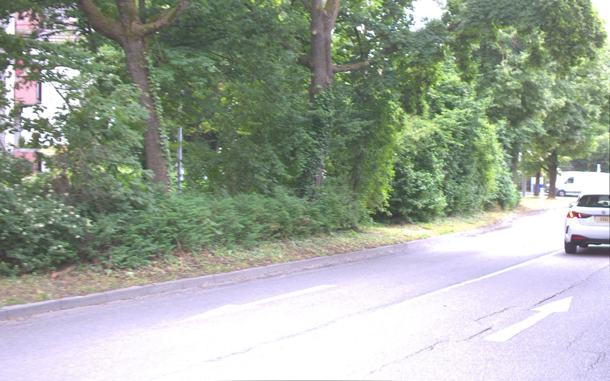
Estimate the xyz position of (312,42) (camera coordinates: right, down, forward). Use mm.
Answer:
(235, -3705, 28056)

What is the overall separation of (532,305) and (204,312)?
418 centimetres

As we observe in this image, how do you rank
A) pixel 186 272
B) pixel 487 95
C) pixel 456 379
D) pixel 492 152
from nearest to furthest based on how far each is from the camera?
1. pixel 456 379
2. pixel 186 272
3. pixel 487 95
4. pixel 492 152

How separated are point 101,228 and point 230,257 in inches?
135

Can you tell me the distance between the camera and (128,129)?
16.8 meters

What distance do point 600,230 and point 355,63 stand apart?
8.33 m

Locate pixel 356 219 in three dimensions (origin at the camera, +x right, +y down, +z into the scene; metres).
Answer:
(1.25, 0.76, 25.30)

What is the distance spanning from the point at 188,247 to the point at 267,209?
132 inches

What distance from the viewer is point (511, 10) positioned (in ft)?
77.3

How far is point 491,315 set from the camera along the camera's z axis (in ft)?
41.6

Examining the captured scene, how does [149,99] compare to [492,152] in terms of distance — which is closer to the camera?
[149,99]

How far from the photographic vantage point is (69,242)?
14.7 metres

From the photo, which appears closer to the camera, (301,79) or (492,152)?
(301,79)

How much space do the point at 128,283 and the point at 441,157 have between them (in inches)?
772

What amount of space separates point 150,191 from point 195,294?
2.24m

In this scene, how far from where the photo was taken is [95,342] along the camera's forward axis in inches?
409

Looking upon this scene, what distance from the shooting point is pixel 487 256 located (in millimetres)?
23022

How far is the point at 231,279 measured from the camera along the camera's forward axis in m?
16.9

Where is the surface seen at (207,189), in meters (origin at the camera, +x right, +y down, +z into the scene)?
(-1.88, 0.05, 21.46)

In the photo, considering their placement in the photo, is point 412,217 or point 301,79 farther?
point 412,217

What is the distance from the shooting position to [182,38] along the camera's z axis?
20.6 m

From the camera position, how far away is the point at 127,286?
1442cm

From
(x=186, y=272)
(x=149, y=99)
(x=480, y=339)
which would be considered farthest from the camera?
(x=149, y=99)
